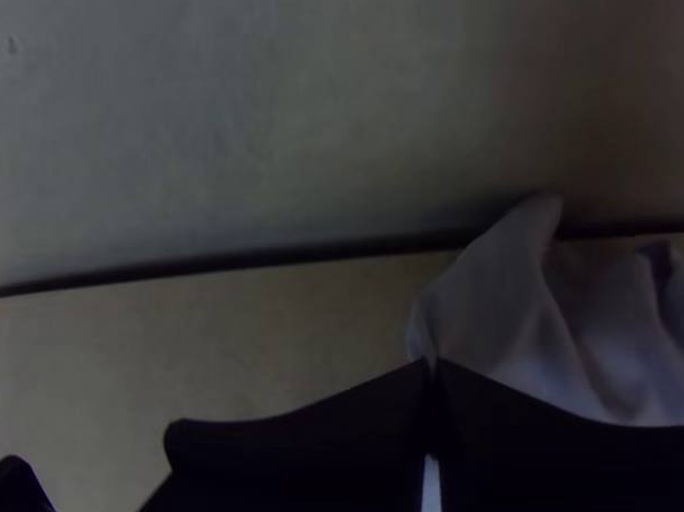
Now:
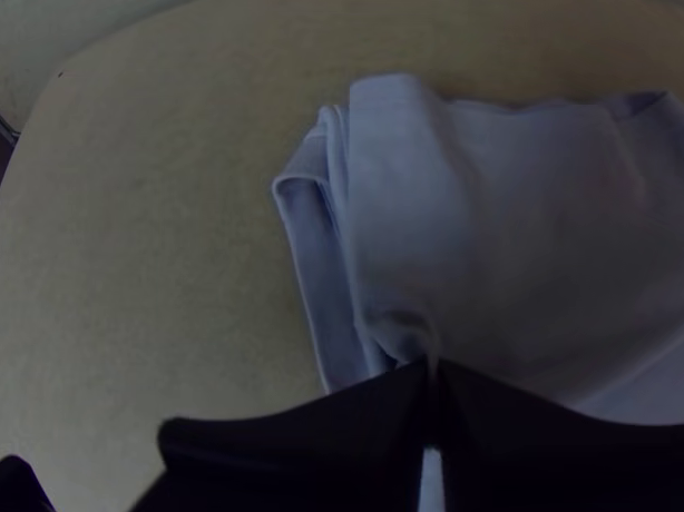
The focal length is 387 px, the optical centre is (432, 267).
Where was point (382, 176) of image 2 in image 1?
out of view
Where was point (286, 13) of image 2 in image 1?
[153, 405]
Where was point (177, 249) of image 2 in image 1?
out of view
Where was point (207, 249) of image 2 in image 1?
out of view
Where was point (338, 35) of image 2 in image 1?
hidden
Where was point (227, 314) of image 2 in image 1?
out of view
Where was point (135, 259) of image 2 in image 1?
out of view
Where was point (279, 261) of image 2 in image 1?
out of view
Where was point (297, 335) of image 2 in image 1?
out of view
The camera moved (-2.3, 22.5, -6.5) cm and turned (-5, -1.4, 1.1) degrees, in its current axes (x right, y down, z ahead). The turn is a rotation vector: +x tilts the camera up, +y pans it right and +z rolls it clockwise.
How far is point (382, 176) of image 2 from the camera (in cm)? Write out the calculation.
Match in image 1: out of view, so can't triangulate
Depth by eye: about 14.5 cm
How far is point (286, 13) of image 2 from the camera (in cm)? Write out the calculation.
Match in image 1: (153, 405)
Lens distortion: too large to triangulate
Depth by eye: about 20.5 cm
